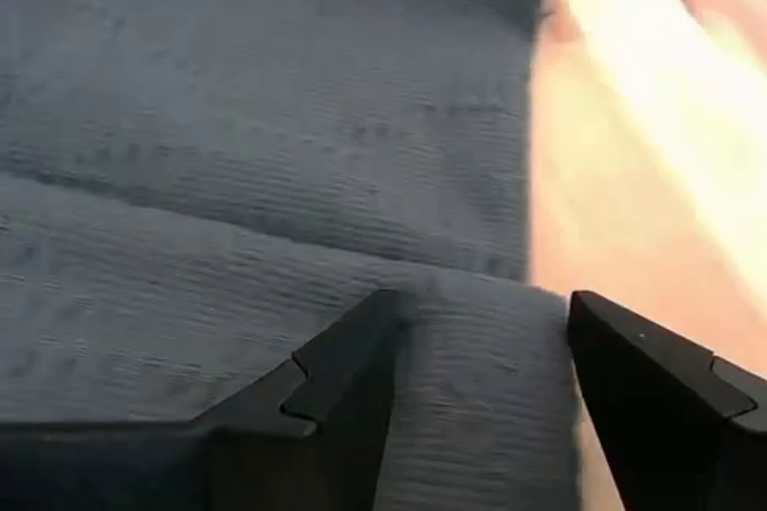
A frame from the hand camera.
> Distance the end effector must still advance to draw even with the cloth at (233, 106), in millimeters?
About 31 millimetres.
> How far to the left or right of where the gripper is pointing is the cloth at (233, 106), in millimeters?
My estimate is 62 millimetres left.
> The cloth at (233, 106) relative to the end effector axis, up/down, as seen from the wrist camera, in millimeters?
Approximately 40 millimetres up.
